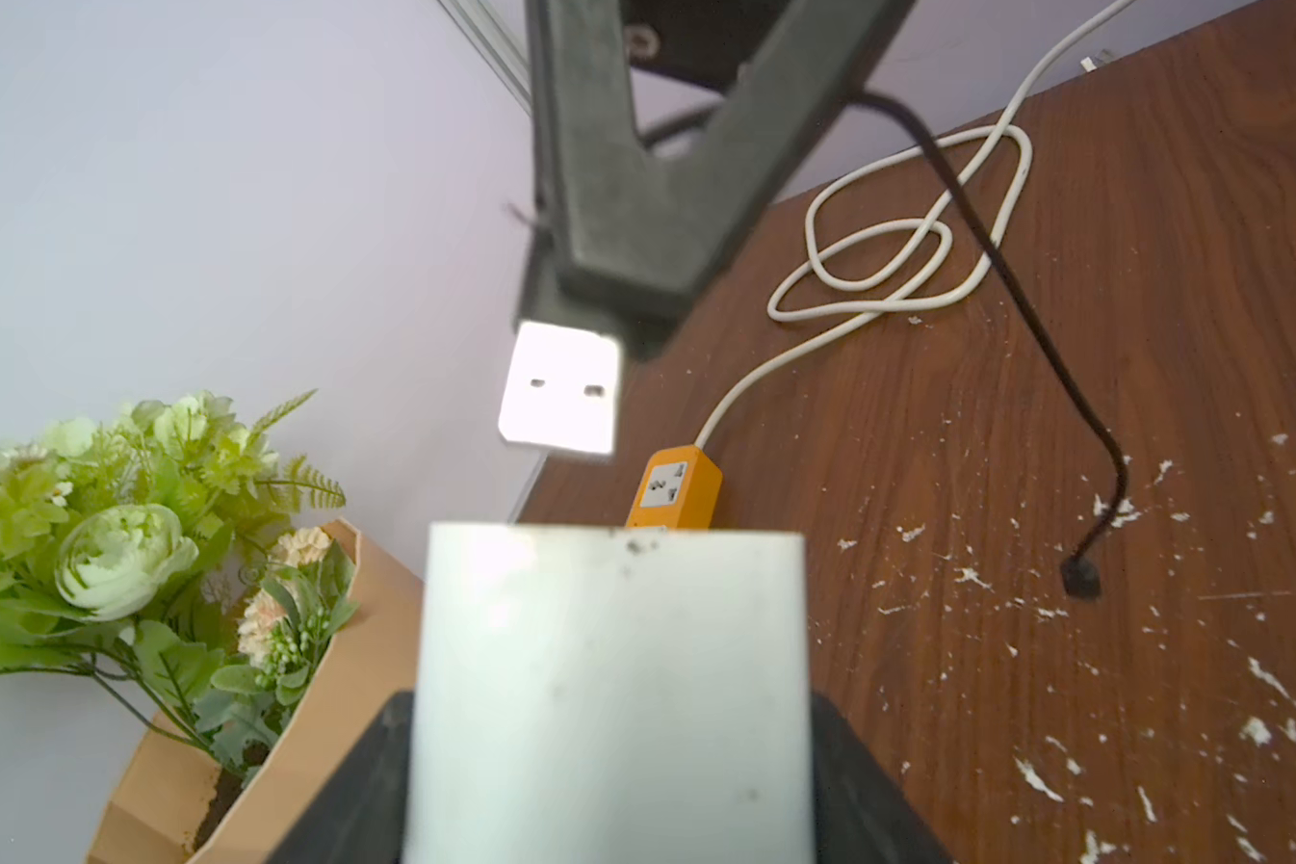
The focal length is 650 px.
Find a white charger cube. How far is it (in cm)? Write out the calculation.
Position in the image: (611, 669)
Edge pixels: (416, 694), (809, 694)
Apparent span = 809 - 416 = 393 px
Real span ≈ 4.6 cm
Distance = focal length · real span / apparent span = 650 · 4.6 / 393 = 7.6 cm
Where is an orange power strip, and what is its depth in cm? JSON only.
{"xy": [672, 490], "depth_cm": 44.8}
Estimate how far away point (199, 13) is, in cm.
53.2
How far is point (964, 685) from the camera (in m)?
0.284
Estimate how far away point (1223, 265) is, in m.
0.331
